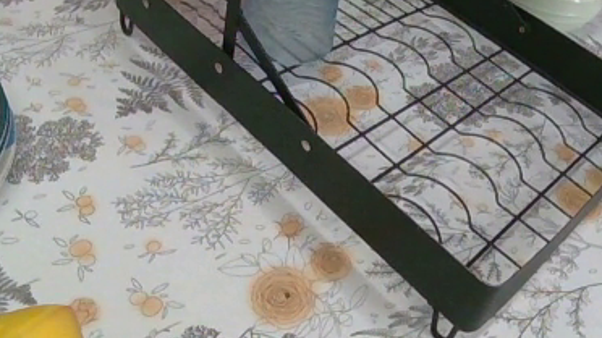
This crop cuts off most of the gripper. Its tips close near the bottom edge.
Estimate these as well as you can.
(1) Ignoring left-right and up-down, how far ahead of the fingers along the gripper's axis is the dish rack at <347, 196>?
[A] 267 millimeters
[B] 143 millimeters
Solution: A
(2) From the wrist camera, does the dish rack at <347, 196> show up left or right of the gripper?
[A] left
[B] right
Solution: A
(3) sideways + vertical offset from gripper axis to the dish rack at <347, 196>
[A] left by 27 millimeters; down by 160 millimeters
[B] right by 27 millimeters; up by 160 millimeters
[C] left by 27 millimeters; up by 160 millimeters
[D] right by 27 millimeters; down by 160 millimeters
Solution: A
